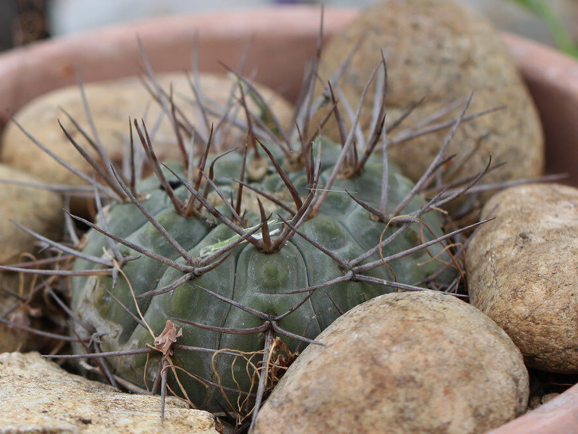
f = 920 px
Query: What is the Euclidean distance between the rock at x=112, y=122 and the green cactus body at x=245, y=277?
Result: Approximately 11.9 centimetres
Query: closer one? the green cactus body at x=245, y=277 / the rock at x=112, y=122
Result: The green cactus body
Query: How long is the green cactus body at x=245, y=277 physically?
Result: Approximately 7.9 centimetres
